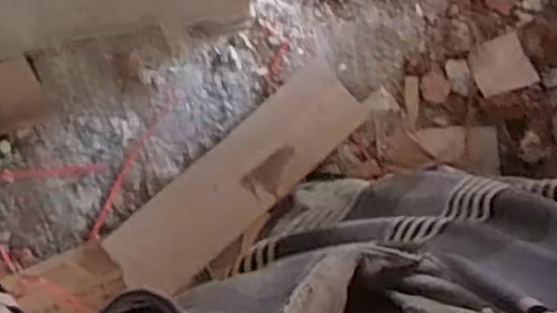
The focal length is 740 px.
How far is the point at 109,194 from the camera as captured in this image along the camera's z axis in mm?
1432

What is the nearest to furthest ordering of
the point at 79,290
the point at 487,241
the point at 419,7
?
the point at 487,241
the point at 79,290
the point at 419,7

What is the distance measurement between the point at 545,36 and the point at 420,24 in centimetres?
25.5

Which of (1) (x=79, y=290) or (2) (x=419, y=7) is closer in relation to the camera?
(1) (x=79, y=290)

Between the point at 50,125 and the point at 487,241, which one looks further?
the point at 50,125

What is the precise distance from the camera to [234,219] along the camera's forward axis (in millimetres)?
1445

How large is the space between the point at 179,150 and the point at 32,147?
273 millimetres

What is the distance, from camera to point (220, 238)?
4.737 ft

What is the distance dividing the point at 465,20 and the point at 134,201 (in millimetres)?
747

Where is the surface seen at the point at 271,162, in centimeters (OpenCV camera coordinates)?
(-1.3, 1.1, 144.8)

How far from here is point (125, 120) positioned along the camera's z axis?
1420 mm

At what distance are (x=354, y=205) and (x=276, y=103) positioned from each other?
0.922 meters

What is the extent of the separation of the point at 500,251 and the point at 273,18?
116.6cm

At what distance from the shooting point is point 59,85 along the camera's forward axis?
4.592 ft

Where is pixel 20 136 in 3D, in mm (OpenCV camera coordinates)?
(-481, -39, 1429)

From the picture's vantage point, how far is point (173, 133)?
1428 millimetres

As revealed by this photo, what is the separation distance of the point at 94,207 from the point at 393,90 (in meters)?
0.618

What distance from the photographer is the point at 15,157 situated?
56.51 inches

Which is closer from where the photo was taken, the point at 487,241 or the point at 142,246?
the point at 487,241

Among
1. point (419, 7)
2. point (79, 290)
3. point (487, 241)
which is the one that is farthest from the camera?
point (419, 7)

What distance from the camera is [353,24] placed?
4.801 ft

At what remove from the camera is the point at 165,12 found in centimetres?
137.3

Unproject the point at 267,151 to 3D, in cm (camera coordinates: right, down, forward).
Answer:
(-2.0, -0.9, 144.7)
